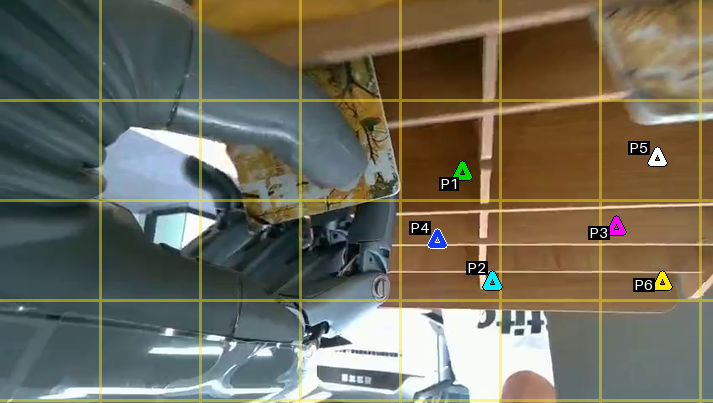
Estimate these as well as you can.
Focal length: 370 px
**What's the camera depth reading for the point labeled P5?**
0.155m

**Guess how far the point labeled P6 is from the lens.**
0.203m

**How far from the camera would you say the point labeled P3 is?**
0.174m

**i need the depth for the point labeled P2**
0.231m

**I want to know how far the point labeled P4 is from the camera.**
0.197m

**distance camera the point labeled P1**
0.177m

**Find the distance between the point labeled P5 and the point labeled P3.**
0.036m

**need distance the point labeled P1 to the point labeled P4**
0.041m

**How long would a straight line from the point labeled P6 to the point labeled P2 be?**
0.091m

